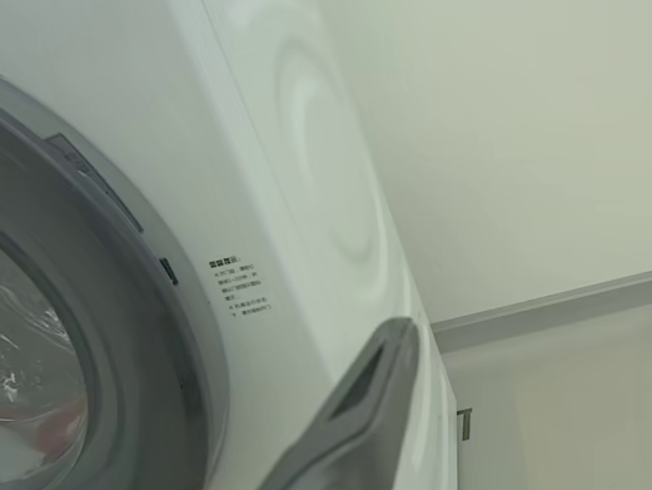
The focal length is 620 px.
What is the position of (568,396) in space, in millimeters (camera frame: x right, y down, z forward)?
(357, 225, 857)

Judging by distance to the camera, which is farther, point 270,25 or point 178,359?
point 270,25

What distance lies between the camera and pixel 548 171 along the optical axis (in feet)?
3.14

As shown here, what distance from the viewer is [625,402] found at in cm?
78.2

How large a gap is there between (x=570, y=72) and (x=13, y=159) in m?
0.75

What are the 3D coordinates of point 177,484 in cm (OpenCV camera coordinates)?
(-10.4, 17.1, 46.6)

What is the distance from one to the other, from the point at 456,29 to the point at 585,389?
1.869 ft

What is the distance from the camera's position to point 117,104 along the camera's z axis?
43.0 centimetres

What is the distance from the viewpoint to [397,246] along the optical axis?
32.64 inches

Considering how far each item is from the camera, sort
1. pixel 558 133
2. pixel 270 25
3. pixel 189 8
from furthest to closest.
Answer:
pixel 558 133 > pixel 270 25 > pixel 189 8

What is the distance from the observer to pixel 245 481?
0.51 metres

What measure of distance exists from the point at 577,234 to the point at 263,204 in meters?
0.69

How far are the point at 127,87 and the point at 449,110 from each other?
62.8cm

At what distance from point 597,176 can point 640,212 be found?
0.10m

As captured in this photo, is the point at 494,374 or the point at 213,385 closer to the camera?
the point at 213,385

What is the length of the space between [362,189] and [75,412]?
353 millimetres

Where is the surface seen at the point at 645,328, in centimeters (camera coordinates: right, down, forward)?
(53.1, 13.4, 94.0)

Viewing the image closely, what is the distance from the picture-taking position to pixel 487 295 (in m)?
1.04

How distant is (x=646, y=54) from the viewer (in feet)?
2.87

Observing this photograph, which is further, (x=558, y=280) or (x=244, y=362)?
(x=558, y=280)

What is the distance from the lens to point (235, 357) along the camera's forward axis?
1.564ft

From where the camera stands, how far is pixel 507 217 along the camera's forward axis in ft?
3.25

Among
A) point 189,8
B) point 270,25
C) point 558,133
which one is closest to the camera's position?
point 189,8
